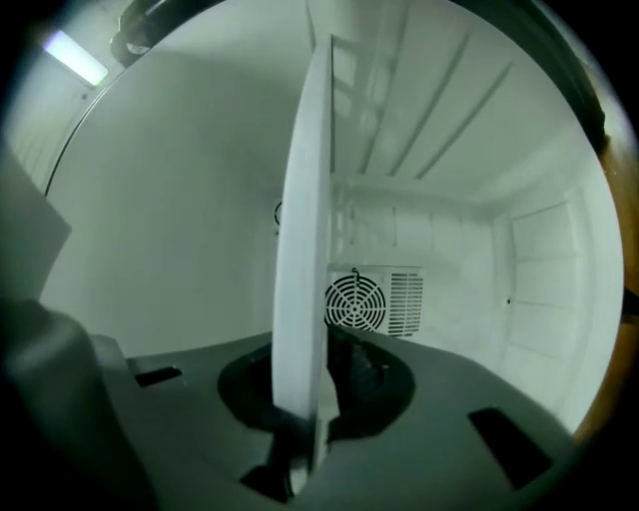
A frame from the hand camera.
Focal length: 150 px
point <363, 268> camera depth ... 0.197 m.
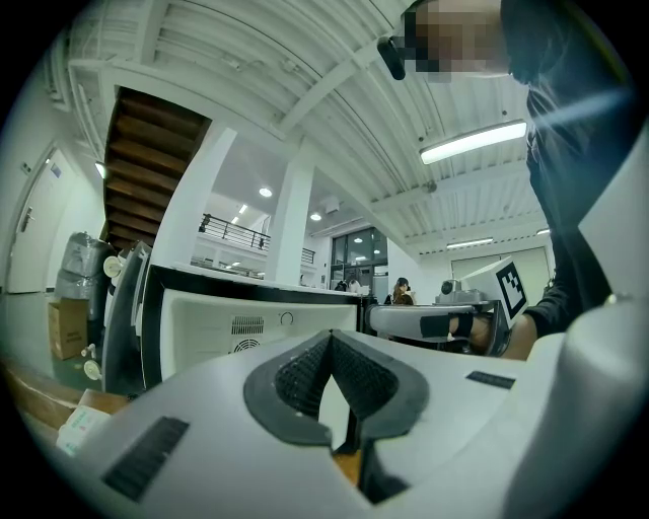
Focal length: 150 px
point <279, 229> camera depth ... 1.267 m.
